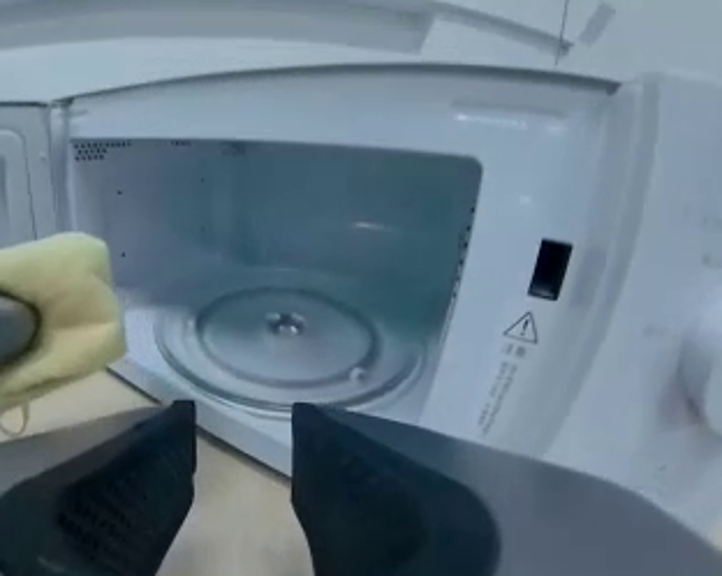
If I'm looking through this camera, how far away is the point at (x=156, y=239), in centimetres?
32.6 centimetres

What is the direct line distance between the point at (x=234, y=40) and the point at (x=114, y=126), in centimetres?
104.7 centimetres

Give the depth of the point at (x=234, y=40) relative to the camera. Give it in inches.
36.1 inches

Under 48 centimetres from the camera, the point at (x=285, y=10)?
no

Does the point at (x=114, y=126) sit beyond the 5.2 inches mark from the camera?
yes

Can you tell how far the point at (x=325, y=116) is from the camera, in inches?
5.5 inches

